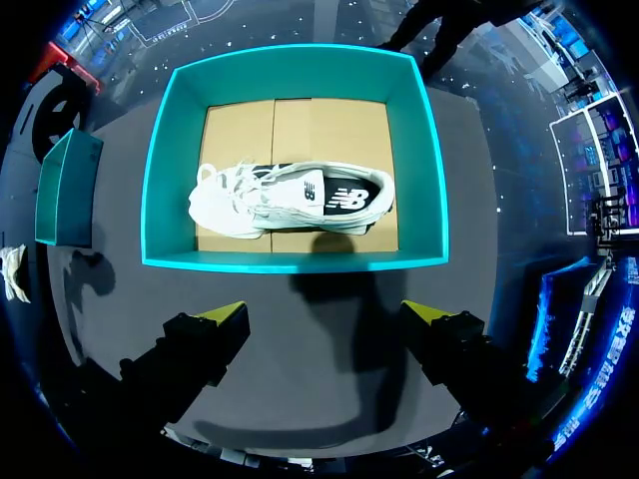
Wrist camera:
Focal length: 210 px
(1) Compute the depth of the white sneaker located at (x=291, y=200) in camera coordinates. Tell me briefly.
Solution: Looks like 9.4 inches.
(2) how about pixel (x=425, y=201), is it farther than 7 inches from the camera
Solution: Yep.
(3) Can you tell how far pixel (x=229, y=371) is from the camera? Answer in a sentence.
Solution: That's 12.8 inches.
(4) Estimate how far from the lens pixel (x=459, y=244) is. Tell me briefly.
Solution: Maybe 14.2 inches.
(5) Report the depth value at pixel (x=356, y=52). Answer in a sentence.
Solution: The depth is 8.6 inches.
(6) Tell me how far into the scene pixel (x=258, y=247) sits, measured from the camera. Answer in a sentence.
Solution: Pixel (x=258, y=247) sits about 13.0 inches away.
